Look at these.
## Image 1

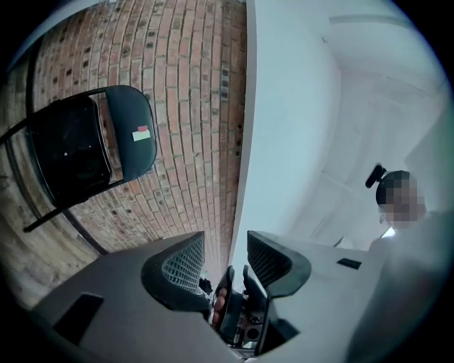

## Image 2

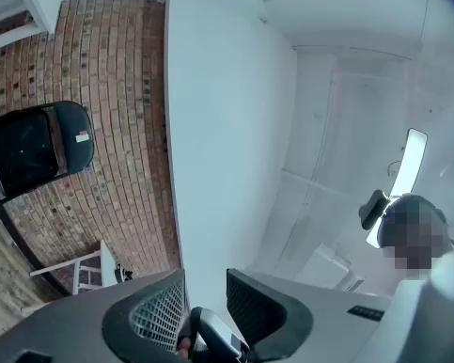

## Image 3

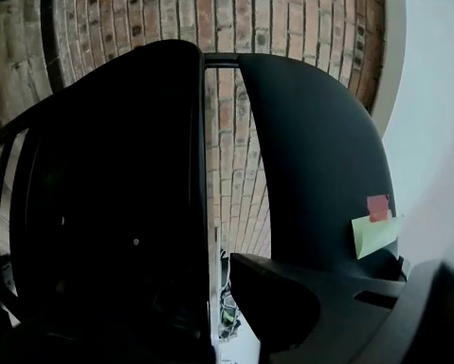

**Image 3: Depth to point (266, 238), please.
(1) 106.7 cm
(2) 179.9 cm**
(1) 106.7 cm

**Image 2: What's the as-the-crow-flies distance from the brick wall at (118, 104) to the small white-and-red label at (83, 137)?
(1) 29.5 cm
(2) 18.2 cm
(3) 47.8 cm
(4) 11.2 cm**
(1) 29.5 cm

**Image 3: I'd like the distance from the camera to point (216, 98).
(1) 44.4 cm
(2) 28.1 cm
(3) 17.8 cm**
(1) 44.4 cm

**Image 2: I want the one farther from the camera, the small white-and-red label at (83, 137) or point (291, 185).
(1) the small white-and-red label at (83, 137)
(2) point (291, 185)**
(2) point (291, 185)

